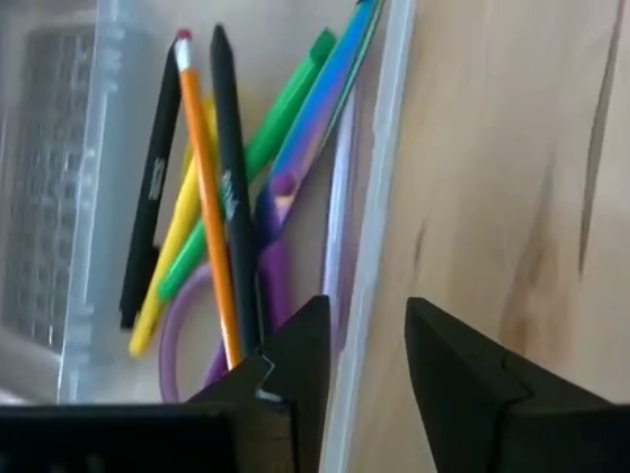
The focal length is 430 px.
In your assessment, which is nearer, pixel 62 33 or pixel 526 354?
pixel 526 354

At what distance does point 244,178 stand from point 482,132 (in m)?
0.10

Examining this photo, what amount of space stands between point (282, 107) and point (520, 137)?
0.301ft

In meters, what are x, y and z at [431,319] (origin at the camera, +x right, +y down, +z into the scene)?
(0.025, 0.018, 0.089)

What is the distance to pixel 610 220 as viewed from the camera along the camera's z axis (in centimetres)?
13.8

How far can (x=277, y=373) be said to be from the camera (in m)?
0.07

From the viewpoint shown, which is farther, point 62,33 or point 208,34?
point 62,33

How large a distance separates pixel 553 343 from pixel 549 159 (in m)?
0.07

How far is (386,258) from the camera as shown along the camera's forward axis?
0.561ft

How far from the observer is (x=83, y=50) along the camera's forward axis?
0.799 feet

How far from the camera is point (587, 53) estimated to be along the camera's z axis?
0.14m

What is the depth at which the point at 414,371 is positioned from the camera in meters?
0.10

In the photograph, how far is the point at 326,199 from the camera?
0.580ft

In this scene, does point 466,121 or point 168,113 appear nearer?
point 466,121

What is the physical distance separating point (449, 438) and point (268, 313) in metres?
0.11

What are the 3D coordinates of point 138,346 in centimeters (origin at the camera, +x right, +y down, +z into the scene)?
(-8.8, 5.4, 21.3)

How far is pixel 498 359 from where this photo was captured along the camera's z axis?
0.229ft
